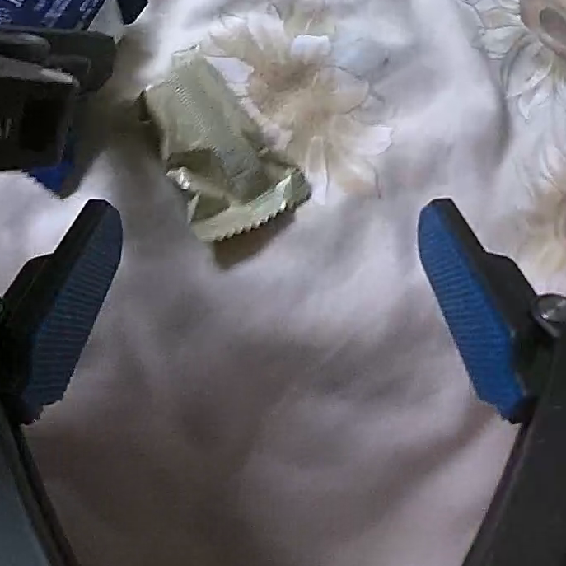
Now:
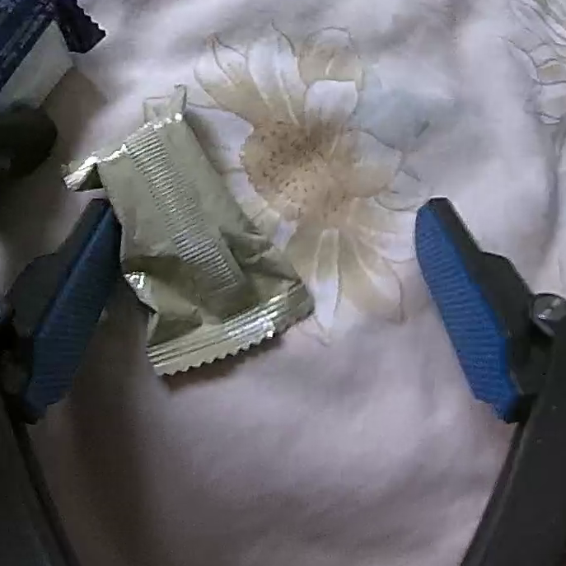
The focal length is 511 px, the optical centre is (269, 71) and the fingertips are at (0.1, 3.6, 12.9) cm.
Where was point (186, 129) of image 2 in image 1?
[206, 67]
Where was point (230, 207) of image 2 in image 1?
[241, 113]
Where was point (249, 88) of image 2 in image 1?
[249, 41]
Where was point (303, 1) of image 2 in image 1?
out of view
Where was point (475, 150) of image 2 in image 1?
[431, 79]
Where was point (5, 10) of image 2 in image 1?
out of view
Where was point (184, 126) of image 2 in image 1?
[205, 65]
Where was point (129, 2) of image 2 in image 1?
out of view
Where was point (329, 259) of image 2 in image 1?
[318, 157]
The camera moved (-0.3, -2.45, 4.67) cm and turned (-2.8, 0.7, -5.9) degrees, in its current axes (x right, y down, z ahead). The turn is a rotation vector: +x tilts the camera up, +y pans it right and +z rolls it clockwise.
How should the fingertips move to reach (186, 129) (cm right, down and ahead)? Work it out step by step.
Same point in image 1: (206, 67)
Lens distortion: small
Without the rotation = (206, 67) rotated by (2.8, -0.7, 5.9) degrees = (202, 35)
Shift in y = 35 − 129 = -94 px
Pixels from centre = 35 − 71 = -36 px
Depth = (focal length × move down − pixels from centre × move ahead) ÷ shift = (511 × (-2.45) − (-36) × 4.67) ÷ (-94) = (-1251.95 − (-168.12)) ÷ (-94) = -1083.83 ÷ (-94) = 11.5 cm
Right of the camera = (x − centre x) × depth ÷ focal length = (186 − 269) × 11.5 ÷ 511 = -1.9 cm
Down from the camera = (y − centre y) × depth ÷ focal length = (129 − 71) × 11.5 ÷ 511 = 1.3 cm
From the fingertips = (right, down, depth) − fingertips = (-1.9, 1.3, 11.5) − (0.1, 3.6, 12.9) = (-2.0, -2.3, -1.4) cm
Between the fingers? no
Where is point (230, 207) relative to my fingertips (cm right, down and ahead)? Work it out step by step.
Same point in image 1: (241, 113)
Lens distortion: small
Without the rotation = (241, 113) rotated by (2.8, -0.7, 5.9) degrees = (232, 85)
Shift in y = 85 − 207 = -122 px
Pixels from centre = 85 − 71 = 14 px
Depth = (focal length × move down − pixels from centre × move ahead) ÷ shift = (511 × (-2.45) − 14 × 4.67) ÷ (-122) = (-1251.95 − 65.38) ÷ (-122) = -1317.33 ÷ (-122) = 10.8 cm
Right of the camera = (x − centre x) × depth ÷ focal length = (230 − 269) × 10.8 ÷ 511 = -0.8 cm
Down from the camera = (y − centre y) × depth ÷ focal length = (207 − 71) × 10.8 ÷ 511 = 2.9 cm
From the fingertips = (right, down, depth) − fingertips = (-0.8, 2.9, 10.8) − (0.1, 3.6, 12.9) = (-0.9, -0.7, -2.1) cm
Between the fingers? maybe
